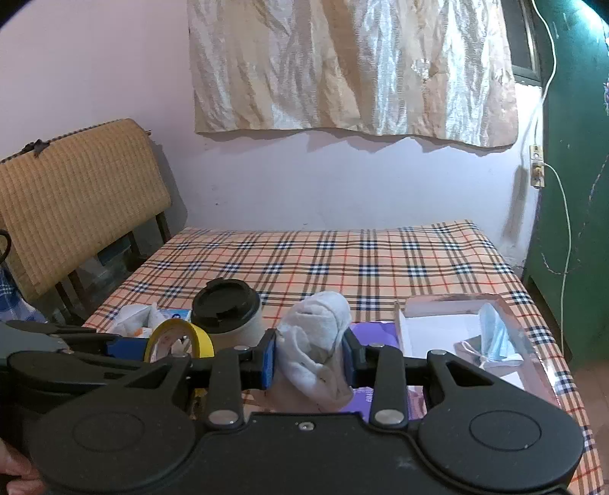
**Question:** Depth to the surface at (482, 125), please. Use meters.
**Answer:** 0.814 m

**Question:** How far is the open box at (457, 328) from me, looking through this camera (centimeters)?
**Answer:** 38.4 cm

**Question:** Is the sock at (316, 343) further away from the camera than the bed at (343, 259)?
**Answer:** no

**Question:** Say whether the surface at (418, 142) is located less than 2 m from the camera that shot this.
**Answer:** yes

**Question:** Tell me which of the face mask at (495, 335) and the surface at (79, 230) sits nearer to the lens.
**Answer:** the face mask at (495, 335)

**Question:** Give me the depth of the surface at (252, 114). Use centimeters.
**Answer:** 95.4 cm

